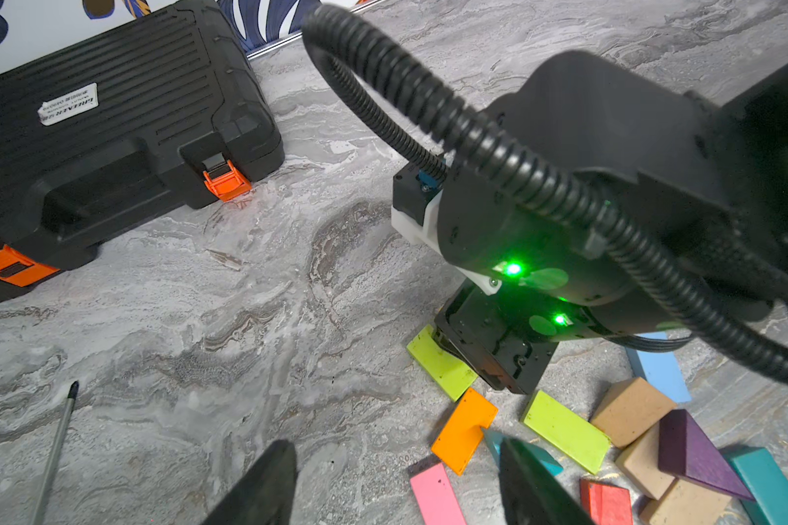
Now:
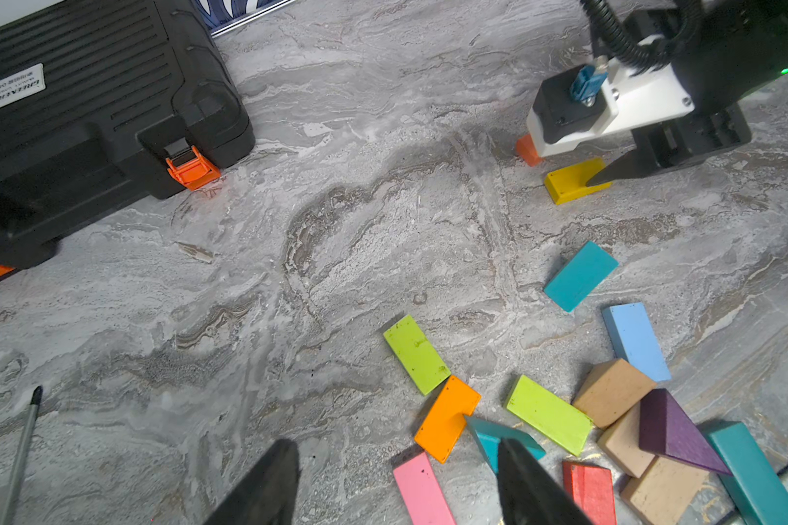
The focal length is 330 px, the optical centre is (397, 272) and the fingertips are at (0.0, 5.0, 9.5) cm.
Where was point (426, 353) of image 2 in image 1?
[448, 365]
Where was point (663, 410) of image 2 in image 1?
[683, 431]
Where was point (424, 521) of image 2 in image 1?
out of view
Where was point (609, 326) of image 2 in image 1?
[628, 345]
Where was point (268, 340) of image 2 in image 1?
[291, 346]
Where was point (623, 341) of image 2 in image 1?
[642, 360]
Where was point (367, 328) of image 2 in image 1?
[387, 338]
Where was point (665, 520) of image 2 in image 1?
out of view
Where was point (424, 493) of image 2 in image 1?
[440, 504]
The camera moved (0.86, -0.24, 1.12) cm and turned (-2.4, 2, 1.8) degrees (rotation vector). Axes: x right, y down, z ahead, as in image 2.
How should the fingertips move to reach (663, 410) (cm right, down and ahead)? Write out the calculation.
In image 1: (683, 431)
Lens distortion: small
With the camera's turn undone = (683, 431) rotated by (2.4, -2, -1.8) degrees = (663, 402)
Disparity in y = 402 − 410 = -8 px, too small to triangulate
Depth ≈ 23.1 cm
Right of the camera ≈ 18.7 cm
Down from the camera ≈ 9.1 cm
From the fingertips = (right, down, depth) − fingertips = (18.7, 9.1, 23.1) − (0.0, 5.0, 9.5) = (18.7, 4.1, 13.6) cm
Would closing now pinch that exact spot? no
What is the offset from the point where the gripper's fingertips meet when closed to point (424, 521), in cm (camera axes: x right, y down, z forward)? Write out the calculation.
In image 1: out of view, so can't triangulate
Depth ≈ 24.4 cm
Right of the camera ≈ 2.0 cm
Down from the camera ≈ 17.3 cm
From the fingertips = (right, down, depth) − fingertips = (2.0, 17.3, 24.4) − (0.0, 5.0, 9.5) = (2.0, 12.3, 14.9) cm
Would closing now pinch that exact spot? no
